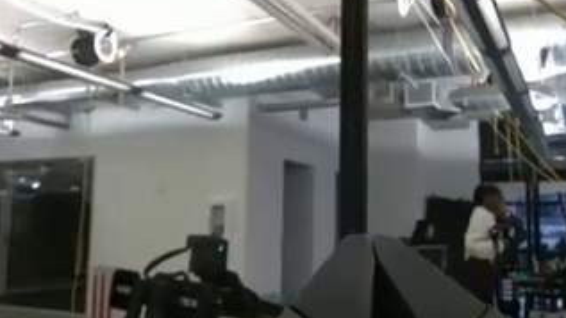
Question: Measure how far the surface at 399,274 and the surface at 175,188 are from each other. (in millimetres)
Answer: 6082

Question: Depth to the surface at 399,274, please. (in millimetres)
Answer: 87

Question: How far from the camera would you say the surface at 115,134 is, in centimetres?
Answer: 609.2

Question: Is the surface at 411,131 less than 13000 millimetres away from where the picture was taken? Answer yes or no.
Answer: yes

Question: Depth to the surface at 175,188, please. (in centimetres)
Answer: 606.1

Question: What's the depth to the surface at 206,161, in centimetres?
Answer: 610.3

